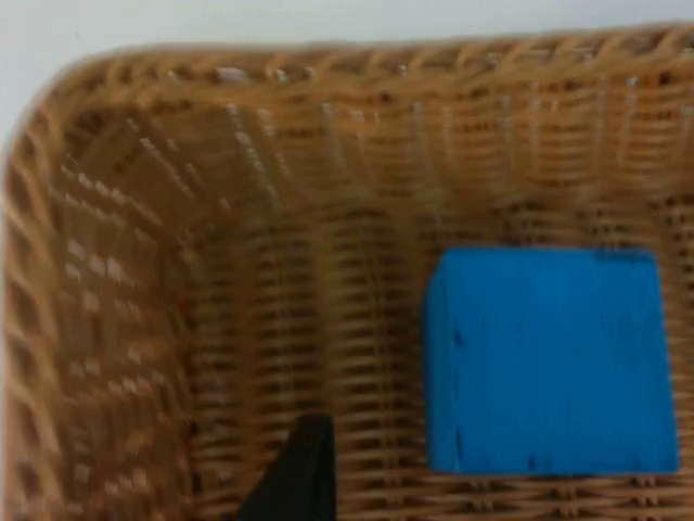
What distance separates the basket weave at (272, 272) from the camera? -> The basket weave at (272, 272) sits about 21.0 centimeters away.
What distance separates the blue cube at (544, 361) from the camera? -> The blue cube at (544, 361) sits about 14.5 centimeters away.
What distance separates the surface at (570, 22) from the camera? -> The surface at (570, 22) sits about 25.4 centimeters away.
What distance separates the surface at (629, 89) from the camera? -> The surface at (629, 89) sits about 18.3 centimeters away.
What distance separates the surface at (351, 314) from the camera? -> The surface at (351, 314) sits about 20.6 centimeters away.
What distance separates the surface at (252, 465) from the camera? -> The surface at (252, 465) sits about 19.4 centimeters away.
